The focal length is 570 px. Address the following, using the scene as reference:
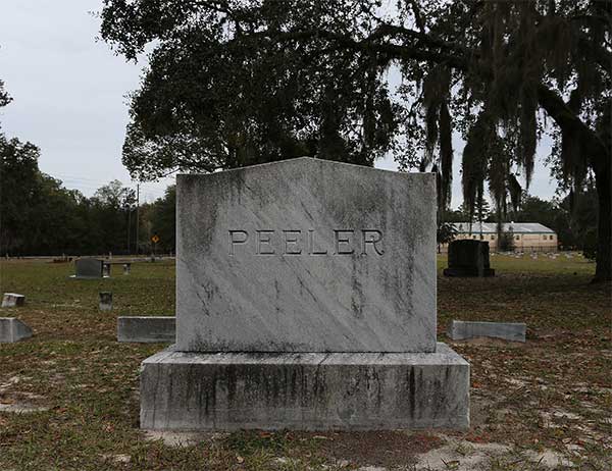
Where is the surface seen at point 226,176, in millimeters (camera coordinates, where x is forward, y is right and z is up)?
(4027, -561, 416)

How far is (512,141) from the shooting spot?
11.9 meters

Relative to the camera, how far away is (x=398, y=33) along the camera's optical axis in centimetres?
1407

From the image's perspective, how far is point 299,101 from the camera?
12.9 metres

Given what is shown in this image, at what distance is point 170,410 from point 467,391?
1.92 metres

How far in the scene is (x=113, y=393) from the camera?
4.56m

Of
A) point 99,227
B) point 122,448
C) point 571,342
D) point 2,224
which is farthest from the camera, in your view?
point 99,227

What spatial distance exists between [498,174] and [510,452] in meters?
9.97

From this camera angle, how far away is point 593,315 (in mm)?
9633

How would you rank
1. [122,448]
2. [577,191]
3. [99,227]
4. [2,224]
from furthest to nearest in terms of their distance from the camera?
[99,227], [2,224], [577,191], [122,448]

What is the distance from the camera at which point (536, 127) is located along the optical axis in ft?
37.6

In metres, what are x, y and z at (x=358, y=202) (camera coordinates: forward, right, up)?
(4.00, 0.37, 0.23)

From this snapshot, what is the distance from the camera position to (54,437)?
11.3 ft

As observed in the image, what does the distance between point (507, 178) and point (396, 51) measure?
13.5ft

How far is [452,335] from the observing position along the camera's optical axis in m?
7.28

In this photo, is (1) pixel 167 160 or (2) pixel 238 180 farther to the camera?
(1) pixel 167 160

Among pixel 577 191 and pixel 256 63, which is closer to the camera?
pixel 256 63

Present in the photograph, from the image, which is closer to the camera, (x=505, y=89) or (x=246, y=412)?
(x=246, y=412)

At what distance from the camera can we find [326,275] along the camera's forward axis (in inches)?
158

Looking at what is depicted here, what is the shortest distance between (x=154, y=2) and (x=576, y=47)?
8659mm

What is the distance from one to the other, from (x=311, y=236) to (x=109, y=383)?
233 cm

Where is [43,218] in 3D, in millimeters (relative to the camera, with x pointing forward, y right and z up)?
(53938, -24960, 1599)

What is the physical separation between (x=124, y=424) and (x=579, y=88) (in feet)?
36.8
